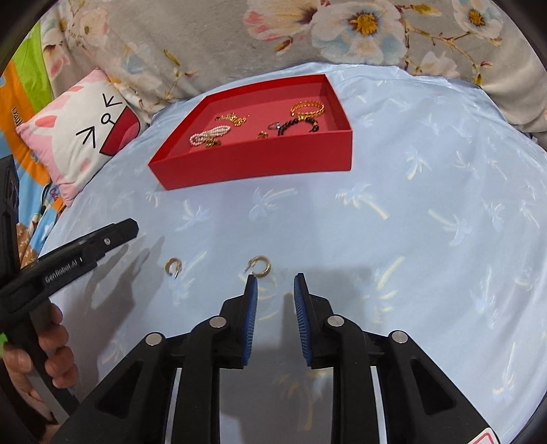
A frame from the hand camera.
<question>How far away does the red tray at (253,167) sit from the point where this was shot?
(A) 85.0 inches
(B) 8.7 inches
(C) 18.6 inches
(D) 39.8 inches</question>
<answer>B</answer>
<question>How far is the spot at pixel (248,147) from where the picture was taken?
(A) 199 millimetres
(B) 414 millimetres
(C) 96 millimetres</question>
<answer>A</answer>
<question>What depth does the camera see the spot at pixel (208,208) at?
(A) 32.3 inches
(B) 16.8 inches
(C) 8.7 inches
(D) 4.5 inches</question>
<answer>C</answer>
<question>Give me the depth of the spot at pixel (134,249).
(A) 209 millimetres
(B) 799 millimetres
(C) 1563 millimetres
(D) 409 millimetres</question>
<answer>A</answer>
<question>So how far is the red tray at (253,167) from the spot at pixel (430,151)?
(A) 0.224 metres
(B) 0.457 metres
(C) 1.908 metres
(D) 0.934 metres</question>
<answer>A</answer>
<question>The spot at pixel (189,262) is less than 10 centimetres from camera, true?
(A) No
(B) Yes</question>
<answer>A</answer>
